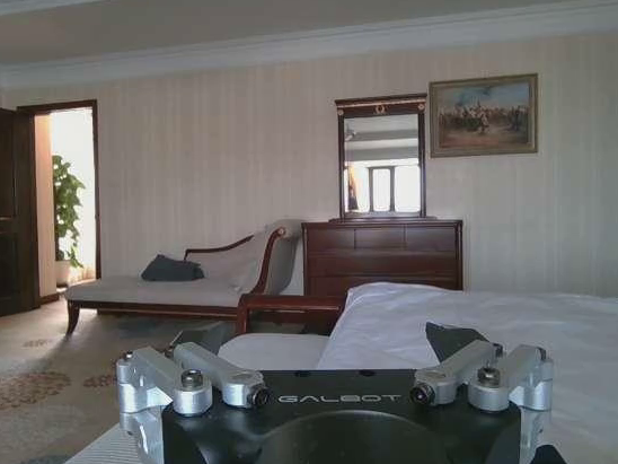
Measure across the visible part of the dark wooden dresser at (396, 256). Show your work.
Physical span ≈ 108.2 cm
Edge pixels: (305, 258), (462, 255)
Span in pixels = √((462 − 305)² + (258 − 255)²) = 157 px
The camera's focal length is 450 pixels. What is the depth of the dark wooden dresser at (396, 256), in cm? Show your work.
Depth = focal length × physical span / span in pixels = 450 × 108.2 / 157 = 310.1 cm
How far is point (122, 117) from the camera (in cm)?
400.4
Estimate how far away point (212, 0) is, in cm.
304.7
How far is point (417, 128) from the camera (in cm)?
341.1
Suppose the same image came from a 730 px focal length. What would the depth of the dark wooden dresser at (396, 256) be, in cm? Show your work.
Depth = focal length × physical span / span in pixels = 730 × 108.2 / 157 = 503.1 cm
